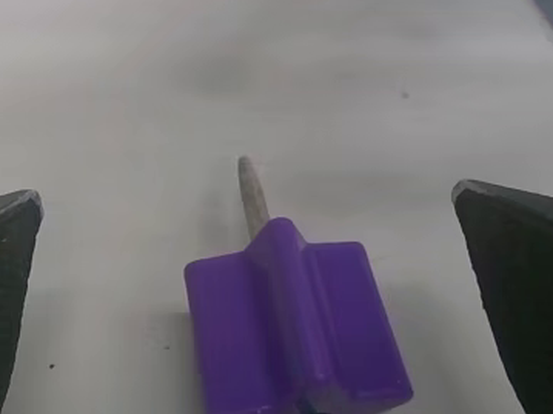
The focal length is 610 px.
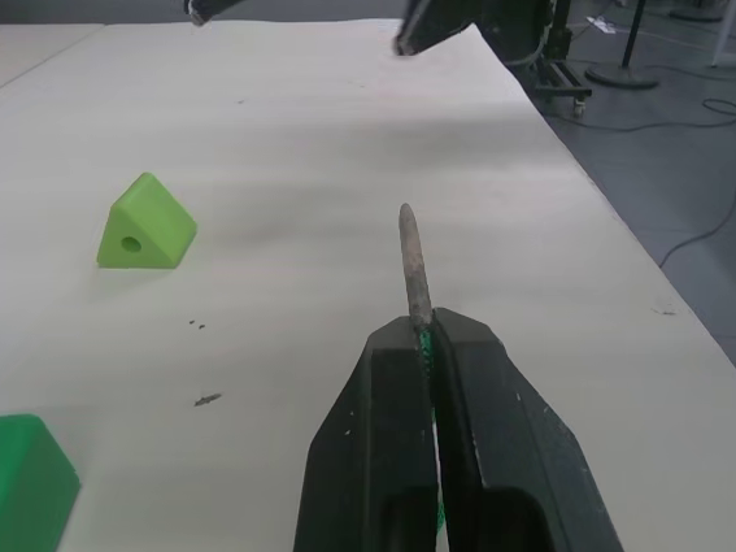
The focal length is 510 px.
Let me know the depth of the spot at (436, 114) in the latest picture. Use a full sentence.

The depth at the spot at (436, 114) in the latest picture is 13.3 inches.

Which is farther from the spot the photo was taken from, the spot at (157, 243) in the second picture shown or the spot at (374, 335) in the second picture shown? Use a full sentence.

Of the spot at (157, 243) in the second picture shown and the spot at (374, 335) in the second picture shown, the one sitting further away is the spot at (157, 243) in the second picture shown.

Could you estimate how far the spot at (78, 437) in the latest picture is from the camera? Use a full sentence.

The depth of the spot at (78, 437) in the latest picture is 5.7 inches.

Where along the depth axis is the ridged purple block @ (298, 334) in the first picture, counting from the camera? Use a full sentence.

Along the camera's viewing axis, the ridged purple block @ (298, 334) in the first picture is 3.7 inches out.

